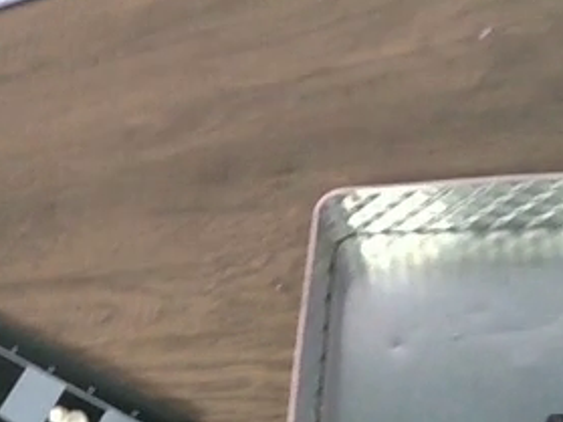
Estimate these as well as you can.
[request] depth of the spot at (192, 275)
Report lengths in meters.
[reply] I'd estimate 0.470 m.
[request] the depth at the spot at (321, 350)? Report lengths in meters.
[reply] Roughly 0.411 m.
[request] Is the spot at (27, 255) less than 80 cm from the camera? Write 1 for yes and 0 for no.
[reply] 1
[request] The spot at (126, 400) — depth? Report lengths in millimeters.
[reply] I'd estimate 417 mm.
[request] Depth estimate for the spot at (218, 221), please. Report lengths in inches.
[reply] Its depth is about 19.2 in.
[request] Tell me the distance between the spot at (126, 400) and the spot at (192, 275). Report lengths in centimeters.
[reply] Approximately 8.8 cm.
